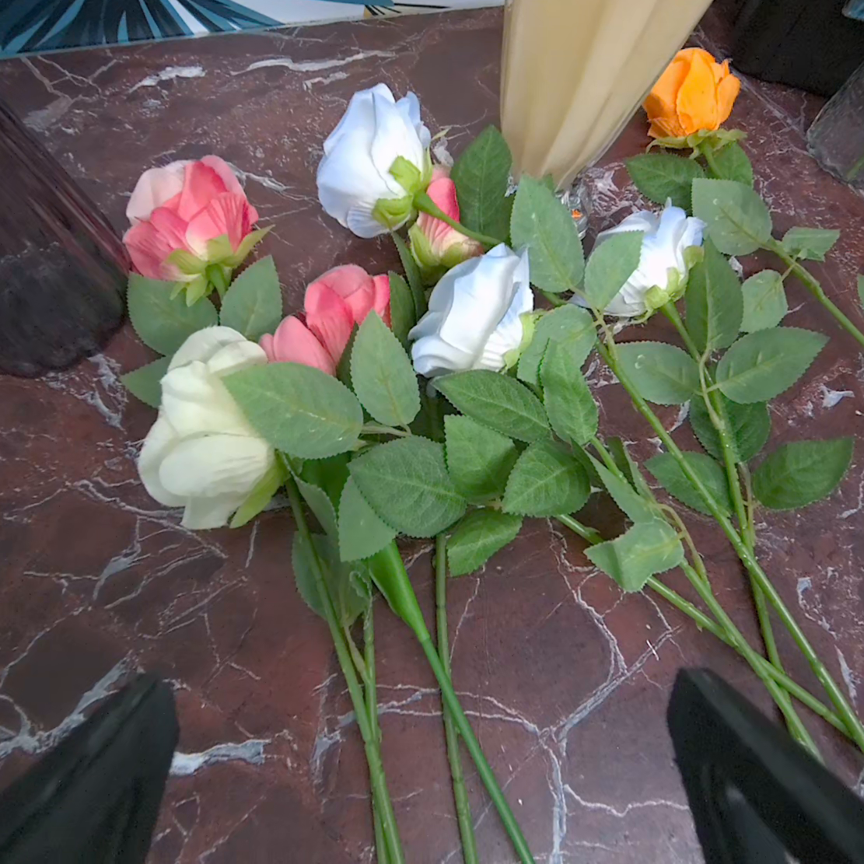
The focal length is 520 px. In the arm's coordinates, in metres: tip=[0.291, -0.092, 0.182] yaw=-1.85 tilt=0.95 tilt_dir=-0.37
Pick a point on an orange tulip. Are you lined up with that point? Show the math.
Orange tulip: at (690, 100)
Where the gripper would land if it went straight down: (379, 687)
Error right in the picture ≈ 0.213 m
Error up in the picture ≈ 0.356 m
Picture right, in the arm's axes = (cos(yaw), sin(yaw)) = (cos(-1.85), sin(-1.85)) = (-0.276, -0.961)
Picture up, in the arm's axes = (-sin(yaw), cos(yaw)) = (0.961, -0.276)
Move = error right · picture right + error up · picture up = 0.213 · (-0.276, -0.961) + 0.356 · (0.961, -0.276) = (0.283, -0.303) m
New position = tip + move = (0.291, -0.092) + (0.283, -0.303) = (0.574, -0.395) m
Length of the move = √(0.283² + (-0.303)²) = 0.415 m
Lined up (within 0.02 m)? 0.415 ≥ 0.02, so no
